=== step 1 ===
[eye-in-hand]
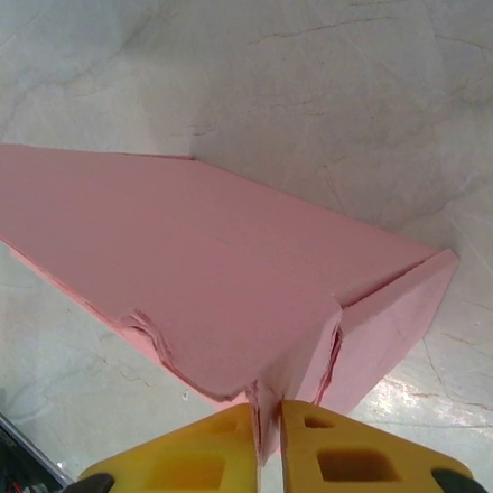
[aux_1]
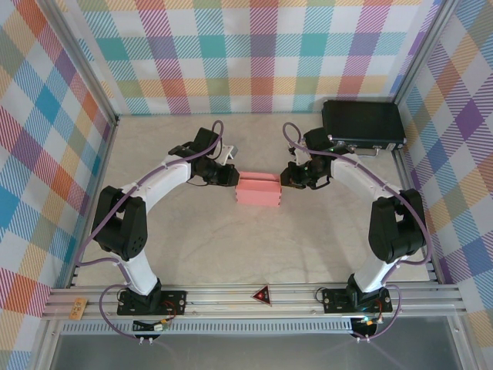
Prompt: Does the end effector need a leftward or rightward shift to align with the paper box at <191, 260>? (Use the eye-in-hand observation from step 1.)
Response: Left, that's it.

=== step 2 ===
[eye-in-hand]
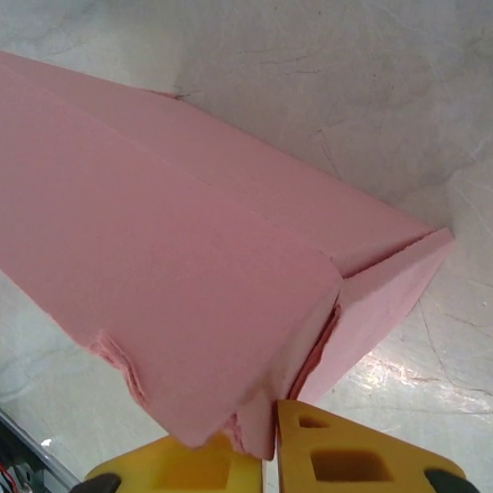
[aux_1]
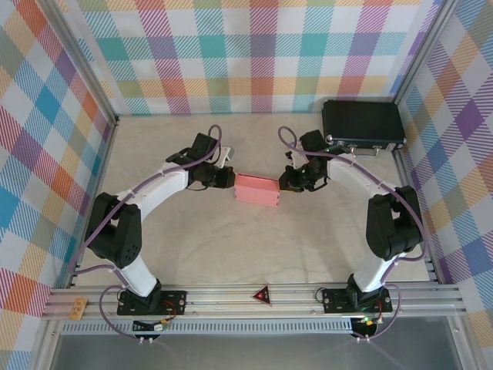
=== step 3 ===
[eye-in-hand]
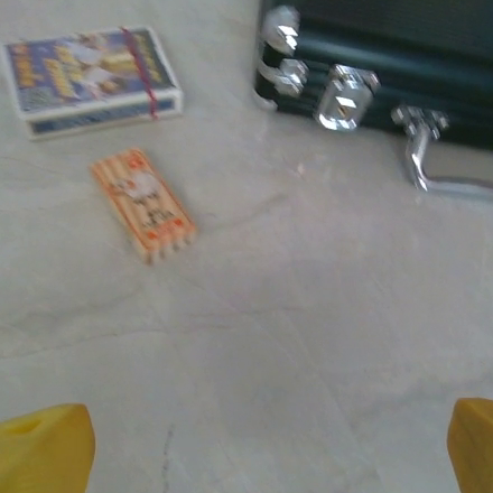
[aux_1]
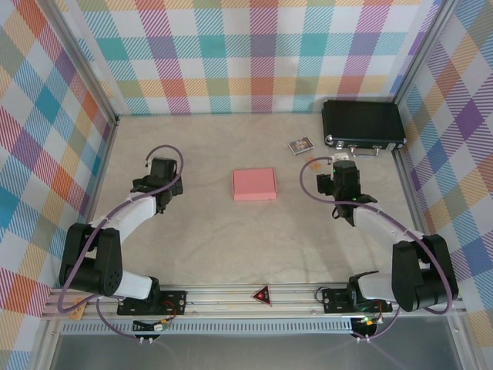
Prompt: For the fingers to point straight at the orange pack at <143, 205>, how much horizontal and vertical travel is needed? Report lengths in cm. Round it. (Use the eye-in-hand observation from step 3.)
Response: The offset is 6 centimeters left and 0 centimeters up.

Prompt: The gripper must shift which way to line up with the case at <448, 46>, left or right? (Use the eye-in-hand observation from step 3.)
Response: Going by the photo, right.

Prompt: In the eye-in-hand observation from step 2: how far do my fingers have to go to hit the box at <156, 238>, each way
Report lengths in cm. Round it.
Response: Looks like 2 centimeters left, 4 centimeters up and 2 centimeters forward.

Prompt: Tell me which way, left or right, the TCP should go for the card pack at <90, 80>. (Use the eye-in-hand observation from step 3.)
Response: It's left for the card pack at <90, 80>.

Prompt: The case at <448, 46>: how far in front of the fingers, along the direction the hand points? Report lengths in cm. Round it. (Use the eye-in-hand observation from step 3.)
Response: Roughly 20 centimeters.

